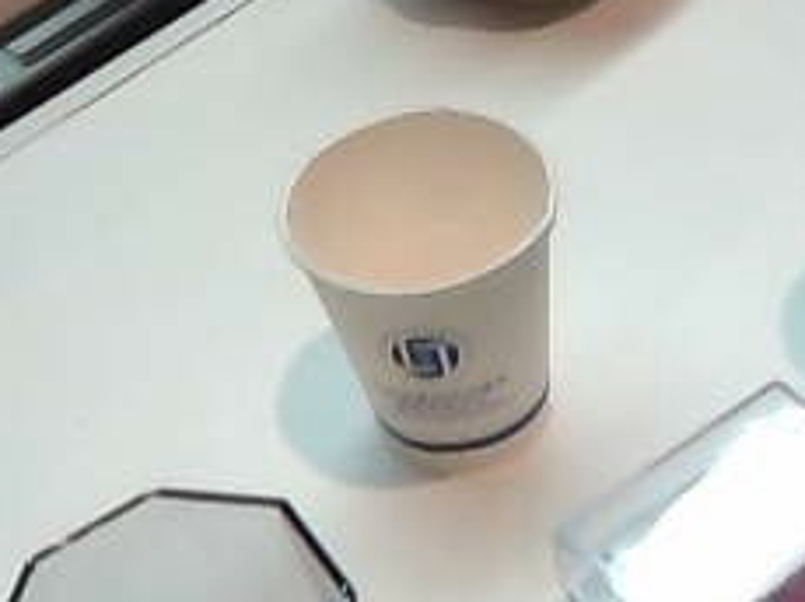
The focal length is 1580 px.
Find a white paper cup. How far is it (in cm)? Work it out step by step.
Position in the image: (414, 222)
Edge pixels: (374, 128), (529, 418)
Size in pixels = sqrt((529 - 374)^2 + (418 - 128)^2) = 329 px
Real size ≈ 9.2 cm
Distance from the camera = focal length * real size / size in pixels = 1580 * 9.2 / 329 = 44.2 cm
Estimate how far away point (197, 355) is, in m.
0.52
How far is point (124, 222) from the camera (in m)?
0.57
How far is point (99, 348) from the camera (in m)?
0.53
